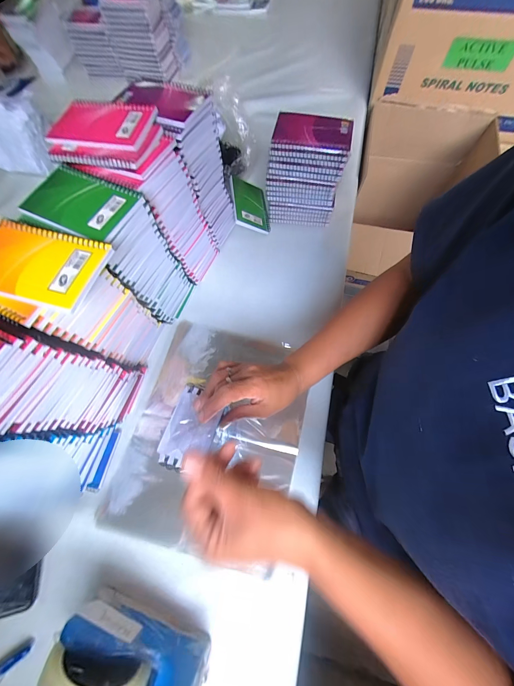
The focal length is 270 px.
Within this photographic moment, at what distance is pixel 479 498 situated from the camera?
0.552 feet

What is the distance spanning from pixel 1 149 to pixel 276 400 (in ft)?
2.798

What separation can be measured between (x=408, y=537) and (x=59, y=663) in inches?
14.01

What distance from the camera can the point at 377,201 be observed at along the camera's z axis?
36.69 inches

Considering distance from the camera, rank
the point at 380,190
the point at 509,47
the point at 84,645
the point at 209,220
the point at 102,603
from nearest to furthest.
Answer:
the point at 84,645 → the point at 102,603 → the point at 209,220 → the point at 509,47 → the point at 380,190

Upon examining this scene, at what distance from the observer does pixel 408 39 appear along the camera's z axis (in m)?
0.589

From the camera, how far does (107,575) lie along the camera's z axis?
0.366 m

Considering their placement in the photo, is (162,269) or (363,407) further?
(162,269)

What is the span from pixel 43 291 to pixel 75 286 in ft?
0.093

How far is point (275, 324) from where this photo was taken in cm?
50.3

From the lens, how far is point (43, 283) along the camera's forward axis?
0.851ft

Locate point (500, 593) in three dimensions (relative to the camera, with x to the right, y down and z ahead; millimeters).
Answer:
(143, 147, 158)

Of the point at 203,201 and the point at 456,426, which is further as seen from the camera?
the point at 203,201

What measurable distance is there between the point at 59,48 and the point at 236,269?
3.017ft

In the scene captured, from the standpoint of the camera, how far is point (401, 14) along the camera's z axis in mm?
570

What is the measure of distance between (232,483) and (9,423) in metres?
0.231

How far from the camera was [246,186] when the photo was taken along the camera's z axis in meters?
0.601

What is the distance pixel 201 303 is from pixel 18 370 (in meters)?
0.312

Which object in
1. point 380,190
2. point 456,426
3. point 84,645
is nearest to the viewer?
point 456,426

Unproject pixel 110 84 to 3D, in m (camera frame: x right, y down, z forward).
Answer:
(-0.467, -0.823, 0.859)

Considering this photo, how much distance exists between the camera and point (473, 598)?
0.175 metres

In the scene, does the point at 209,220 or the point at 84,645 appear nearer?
the point at 84,645

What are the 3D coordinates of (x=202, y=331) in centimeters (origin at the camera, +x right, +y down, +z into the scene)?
(-10.3, -2.2, 51.5)
